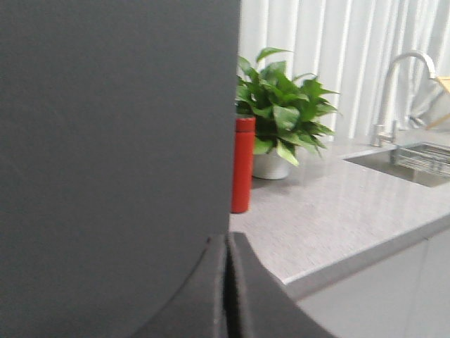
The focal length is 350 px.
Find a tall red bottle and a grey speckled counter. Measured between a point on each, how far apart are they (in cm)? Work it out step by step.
Tall red bottle: pixel (242, 165), depth ≈ 79.1 cm
Grey speckled counter: pixel (337, 219), depth ≈ 82.0 cm
Difference across the image ≈ 25.8 cm
Depth difference = 82.0 − 79.1 = 2.9 cm
Straight-line distance = √(difference across the image² + depth difference²) = √(25.8² + 2.9²) = 26.0 cm
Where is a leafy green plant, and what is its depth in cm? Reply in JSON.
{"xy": [281, 113], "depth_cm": 90.9}
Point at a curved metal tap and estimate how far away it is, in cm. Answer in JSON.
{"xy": [386, 101], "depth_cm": 152.4}
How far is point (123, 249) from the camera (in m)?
0.331
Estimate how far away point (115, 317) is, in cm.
34.5
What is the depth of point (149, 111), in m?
0.309
